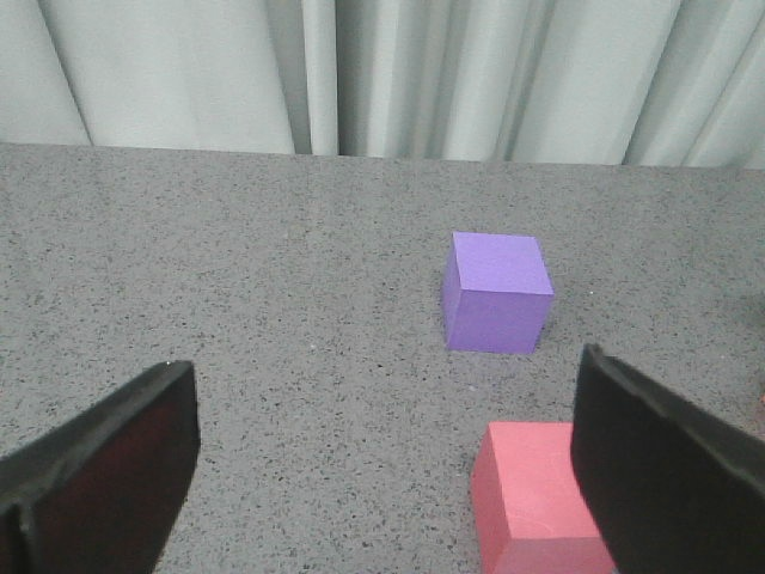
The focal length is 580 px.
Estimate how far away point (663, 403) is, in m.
0.084
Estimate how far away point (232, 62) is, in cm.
54.1
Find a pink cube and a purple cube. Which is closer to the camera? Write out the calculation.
Pink cube: pixel (534, 525), depth ~ 26.4 cm
Purple cube: pixel (497, 289), depth ~ 37.8 cm
Depths: 26.4 < 37.8
Closer to the camera: pink cube
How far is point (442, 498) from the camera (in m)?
0.332
